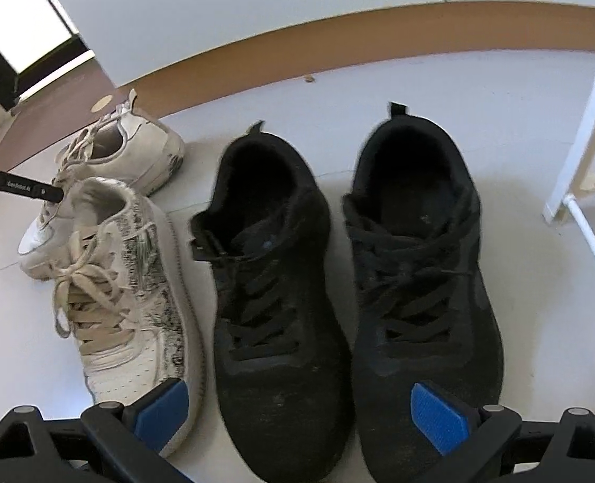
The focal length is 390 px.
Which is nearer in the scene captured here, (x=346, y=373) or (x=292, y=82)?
(x=346, y=373)

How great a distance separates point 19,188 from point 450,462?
0.397 m

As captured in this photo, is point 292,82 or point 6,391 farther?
point 292,82

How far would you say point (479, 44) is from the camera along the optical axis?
1.593 ft

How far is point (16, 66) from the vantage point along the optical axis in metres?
0.922

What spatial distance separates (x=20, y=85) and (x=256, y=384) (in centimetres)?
128.1

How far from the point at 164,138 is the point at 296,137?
15.9 cm

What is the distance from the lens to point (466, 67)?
478mm

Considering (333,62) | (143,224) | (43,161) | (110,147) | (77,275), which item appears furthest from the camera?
(43,161)

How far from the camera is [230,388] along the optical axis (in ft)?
0.847

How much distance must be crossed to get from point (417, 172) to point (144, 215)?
9.99 inches

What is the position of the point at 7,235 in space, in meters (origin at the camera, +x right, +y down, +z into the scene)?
(-0.539, -0.030, 0.592)

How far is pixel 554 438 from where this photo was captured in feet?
0.213

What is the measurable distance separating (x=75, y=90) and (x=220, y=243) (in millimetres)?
888

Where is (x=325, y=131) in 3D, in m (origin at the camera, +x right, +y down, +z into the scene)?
(0.033, -0.133, 0.465)

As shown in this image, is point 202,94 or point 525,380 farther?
point 202,94

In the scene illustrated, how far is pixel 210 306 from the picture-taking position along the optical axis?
36.6 centimetres

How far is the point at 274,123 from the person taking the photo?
50.3 cm

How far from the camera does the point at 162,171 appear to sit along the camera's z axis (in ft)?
1.508

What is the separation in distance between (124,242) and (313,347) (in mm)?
194

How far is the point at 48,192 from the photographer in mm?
347

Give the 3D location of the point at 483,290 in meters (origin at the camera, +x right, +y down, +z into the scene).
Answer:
(0.132, 0.032, 0.257)

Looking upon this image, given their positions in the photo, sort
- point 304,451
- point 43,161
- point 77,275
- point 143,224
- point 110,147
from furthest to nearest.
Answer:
point 43,161
point 110,147
point 143,224
point 77,275
point 304,451
